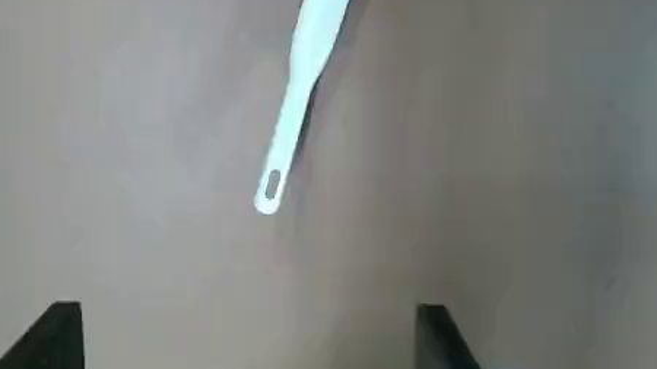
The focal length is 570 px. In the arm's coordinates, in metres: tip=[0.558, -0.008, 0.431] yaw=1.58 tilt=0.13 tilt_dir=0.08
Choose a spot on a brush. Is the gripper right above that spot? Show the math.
Brush: pixel (317, 21)
Going straight down, the gripper lands at: (277, 74)
Gap right in the image ≈ 0.037 m
Gap up in the image ≈ 0.056 m
Image right, in the arm's axes = (cos(yaw), sin(yaw)) = (cos(1.58), sin(1.58)) = (-0.009, 1.000)
Image up, in the arm's axes = (-sin(yaw), cos(yaw)) = (-1.000, -0.009)
Move = gap right · image right + gap up · image up = 0.037 · (-0.009, 1.000) + 0.056 · (-1.000, -0.009) = (-0.056, 0.036) m
Goal = tip + move = (0.558, -0.008) + (-0.056, 0.036) = (0.502, 0.028) m
Length of the move = √((-0.056)² + 0.036²) = 0.067 m
Lined up (within 0.02 m)? 0.067 ≥ 0.02, so no
